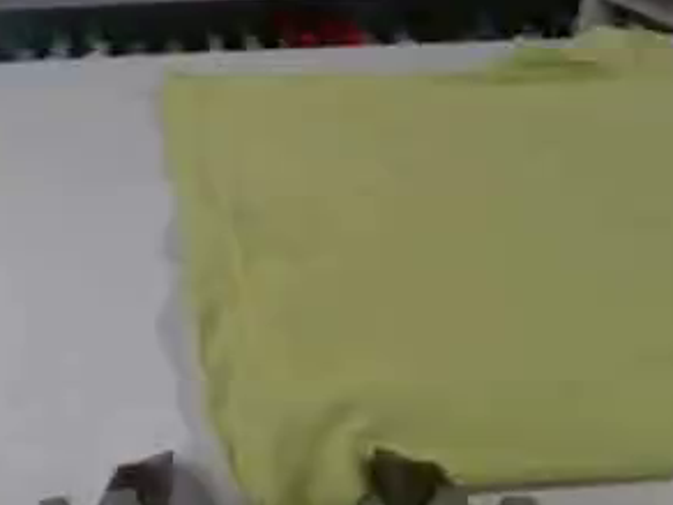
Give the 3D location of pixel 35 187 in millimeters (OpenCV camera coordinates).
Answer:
(-153, -33, 373)

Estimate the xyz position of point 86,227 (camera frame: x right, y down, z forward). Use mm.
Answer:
(-116, -12, 341)

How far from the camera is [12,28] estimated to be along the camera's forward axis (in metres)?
1.29

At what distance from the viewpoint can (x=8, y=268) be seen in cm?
31.0

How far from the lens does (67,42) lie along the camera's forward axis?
4.219 feet

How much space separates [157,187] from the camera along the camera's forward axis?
14.92 inches

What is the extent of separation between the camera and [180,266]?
12.48 inches

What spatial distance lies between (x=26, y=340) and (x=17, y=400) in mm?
33

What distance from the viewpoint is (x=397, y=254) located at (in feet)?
1.09

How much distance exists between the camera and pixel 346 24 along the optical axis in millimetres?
1407

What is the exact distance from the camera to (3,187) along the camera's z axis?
14.62 inches

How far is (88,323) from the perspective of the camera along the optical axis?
281mm

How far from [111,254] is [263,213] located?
7.4 centimetres

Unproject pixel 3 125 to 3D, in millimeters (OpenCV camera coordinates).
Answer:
(-201, -77, 441)
